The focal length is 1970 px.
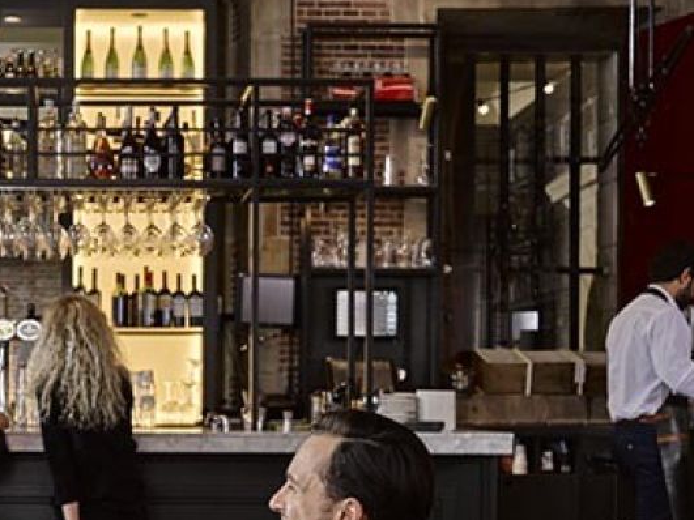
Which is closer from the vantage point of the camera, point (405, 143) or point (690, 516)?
point (690, 516)

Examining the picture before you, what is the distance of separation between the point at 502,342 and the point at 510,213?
2.93 feet

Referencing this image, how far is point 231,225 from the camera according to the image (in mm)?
11300

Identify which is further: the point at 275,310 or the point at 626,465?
the point at 275,310

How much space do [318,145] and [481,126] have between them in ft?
14.0

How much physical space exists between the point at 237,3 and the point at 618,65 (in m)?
2.54

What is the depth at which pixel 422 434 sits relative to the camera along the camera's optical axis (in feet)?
25.2

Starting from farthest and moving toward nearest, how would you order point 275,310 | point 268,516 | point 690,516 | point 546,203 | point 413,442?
point 546,203, point 275,310, point 690,516, point 268,516, point 413,442

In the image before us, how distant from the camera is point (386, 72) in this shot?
1145 cm

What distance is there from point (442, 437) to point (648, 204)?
3.85 meters

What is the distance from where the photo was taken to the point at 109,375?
710 centimetres

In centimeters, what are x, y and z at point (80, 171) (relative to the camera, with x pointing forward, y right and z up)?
(894, -121, 41)

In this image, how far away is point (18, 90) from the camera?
1109cm

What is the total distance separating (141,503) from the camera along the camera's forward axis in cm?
726

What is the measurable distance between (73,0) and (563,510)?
12.8 ft

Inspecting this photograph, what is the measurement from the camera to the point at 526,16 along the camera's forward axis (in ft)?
38.9

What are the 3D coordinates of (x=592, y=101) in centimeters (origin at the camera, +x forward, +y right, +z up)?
(1305, 157, 102)

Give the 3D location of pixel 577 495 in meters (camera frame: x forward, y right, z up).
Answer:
(10.86, 1.24, -1.28)

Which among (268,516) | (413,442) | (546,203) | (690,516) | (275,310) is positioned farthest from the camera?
(546,203)

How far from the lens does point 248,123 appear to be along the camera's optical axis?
9943 mm

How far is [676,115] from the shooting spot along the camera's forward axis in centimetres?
1118

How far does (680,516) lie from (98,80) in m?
3.24

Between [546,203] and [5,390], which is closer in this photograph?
[5,390]
